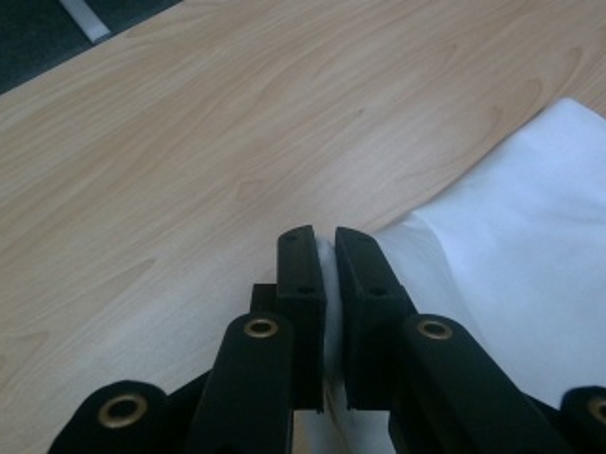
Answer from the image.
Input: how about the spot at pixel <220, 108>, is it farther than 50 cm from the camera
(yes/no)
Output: no
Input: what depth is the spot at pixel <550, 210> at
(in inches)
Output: Looks like 10.1 in.
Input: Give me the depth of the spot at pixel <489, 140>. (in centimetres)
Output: I'd say 28.3 cm.
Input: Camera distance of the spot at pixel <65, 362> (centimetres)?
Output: Approximately 22.0 cm.
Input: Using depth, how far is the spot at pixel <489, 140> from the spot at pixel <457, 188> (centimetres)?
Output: 4.7 cm or so.
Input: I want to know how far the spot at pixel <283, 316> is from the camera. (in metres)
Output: Roughly 0.079 m.
